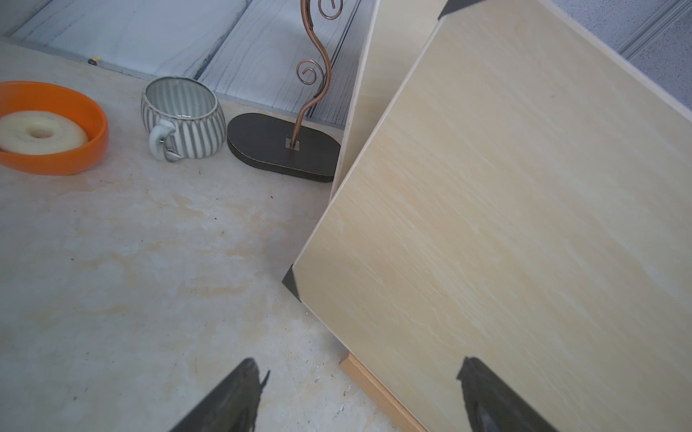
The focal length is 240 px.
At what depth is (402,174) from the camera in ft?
0.55

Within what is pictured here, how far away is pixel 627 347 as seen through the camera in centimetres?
14.9

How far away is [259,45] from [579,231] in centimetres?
51.6

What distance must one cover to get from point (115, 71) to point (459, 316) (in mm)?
597

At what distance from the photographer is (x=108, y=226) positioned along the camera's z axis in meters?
0.28

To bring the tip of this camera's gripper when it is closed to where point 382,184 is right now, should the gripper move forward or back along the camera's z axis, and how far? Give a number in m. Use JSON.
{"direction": "forward", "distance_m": 0.079}

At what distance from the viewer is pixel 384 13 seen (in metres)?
0.18

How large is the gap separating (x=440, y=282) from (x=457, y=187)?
6.9 centimetres

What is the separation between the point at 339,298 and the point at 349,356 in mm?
79

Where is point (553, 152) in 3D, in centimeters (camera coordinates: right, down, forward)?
(10.7, -3.9, 13.0)

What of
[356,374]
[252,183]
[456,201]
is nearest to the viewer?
[456,201]

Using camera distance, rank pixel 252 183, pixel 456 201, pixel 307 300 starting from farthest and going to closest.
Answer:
pixel 252 183, pixel 307 300, pixel 456 201

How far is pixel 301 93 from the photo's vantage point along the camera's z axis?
51.1 cm

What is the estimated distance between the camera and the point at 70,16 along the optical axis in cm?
34.6

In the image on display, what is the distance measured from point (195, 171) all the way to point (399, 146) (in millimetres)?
340

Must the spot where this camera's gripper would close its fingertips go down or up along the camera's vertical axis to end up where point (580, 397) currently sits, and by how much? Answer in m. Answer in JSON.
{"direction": "down", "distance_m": 0.062}

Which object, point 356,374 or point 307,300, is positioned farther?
point 356,374

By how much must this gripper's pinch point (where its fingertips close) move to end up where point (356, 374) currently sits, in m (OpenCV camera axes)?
(0.002, 0.107, 0.184)

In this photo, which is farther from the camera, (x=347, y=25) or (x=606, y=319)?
(x=347, y=25)

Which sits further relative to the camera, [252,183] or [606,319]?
[252,183]

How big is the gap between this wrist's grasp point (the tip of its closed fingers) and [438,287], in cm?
11.1

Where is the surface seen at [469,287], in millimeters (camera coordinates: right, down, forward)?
(84, 40, 176)

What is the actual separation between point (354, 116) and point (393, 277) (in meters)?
0.14

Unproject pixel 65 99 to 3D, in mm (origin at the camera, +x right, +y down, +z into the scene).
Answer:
(-345, -145, 290)

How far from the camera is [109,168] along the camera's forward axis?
0.32 metres

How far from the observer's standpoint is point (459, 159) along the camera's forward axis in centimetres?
14.9

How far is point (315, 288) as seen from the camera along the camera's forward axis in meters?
0.24
